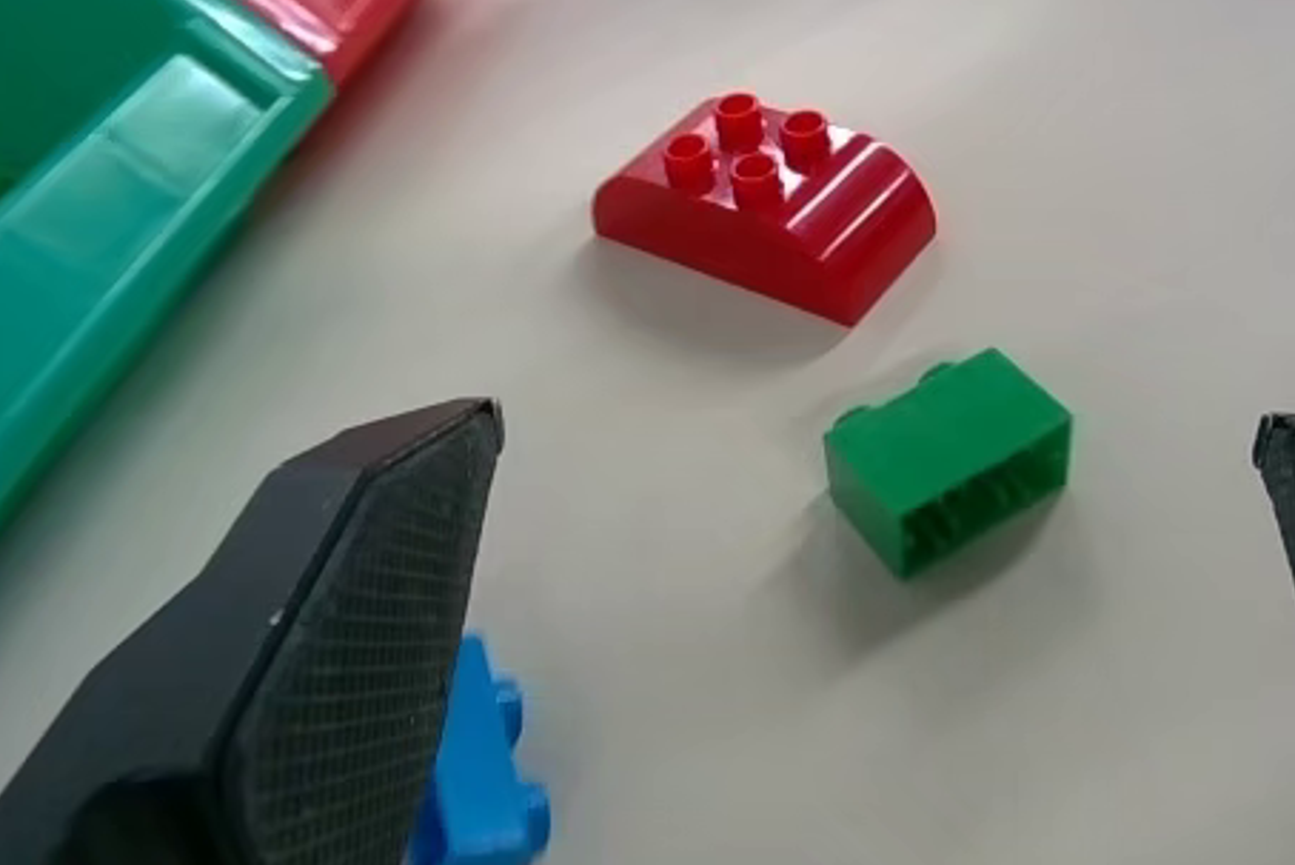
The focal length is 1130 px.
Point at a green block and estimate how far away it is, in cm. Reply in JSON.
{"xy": [937, 463], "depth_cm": 16.2}
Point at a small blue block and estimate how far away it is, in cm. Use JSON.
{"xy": [480, 829], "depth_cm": 12.4}
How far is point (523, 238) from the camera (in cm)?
23.7
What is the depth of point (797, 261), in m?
0.204
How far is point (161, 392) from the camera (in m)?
0.214
